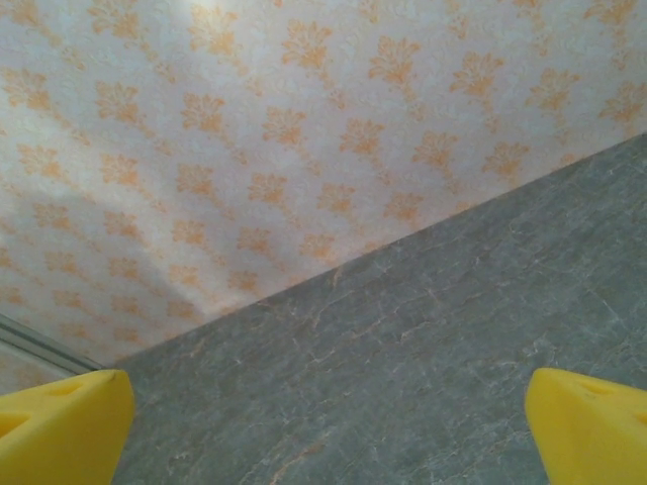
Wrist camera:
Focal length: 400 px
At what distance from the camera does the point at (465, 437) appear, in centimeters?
Roughly 35.9 cm.
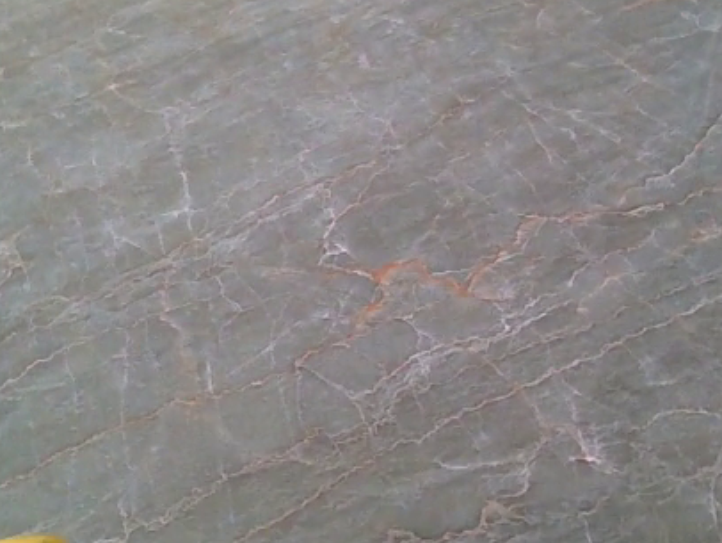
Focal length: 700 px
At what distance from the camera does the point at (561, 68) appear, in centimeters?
Roughly 27.1 cm.
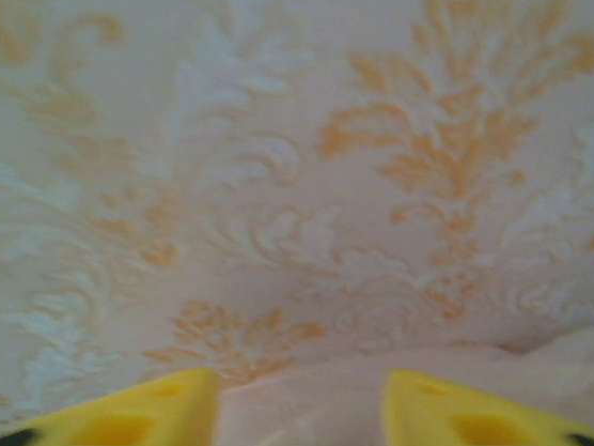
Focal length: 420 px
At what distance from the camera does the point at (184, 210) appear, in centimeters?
Roughly 9.0 cm.
